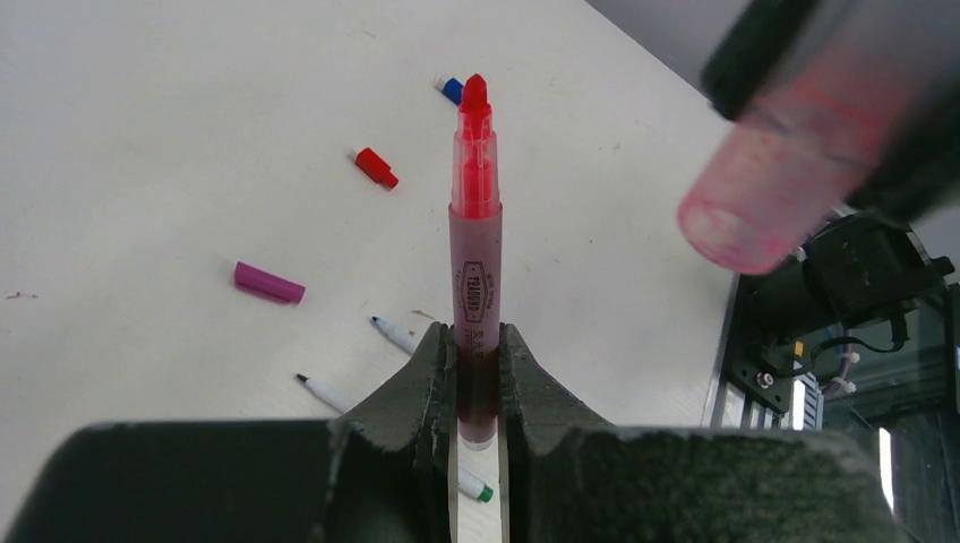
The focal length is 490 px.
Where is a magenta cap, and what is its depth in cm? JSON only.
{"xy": [258, 282], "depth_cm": 29.3}
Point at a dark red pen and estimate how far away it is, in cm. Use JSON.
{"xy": [474, 198], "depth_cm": 9.4}
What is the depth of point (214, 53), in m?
0.357
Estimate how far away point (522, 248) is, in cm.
39.7
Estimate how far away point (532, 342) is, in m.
0.363
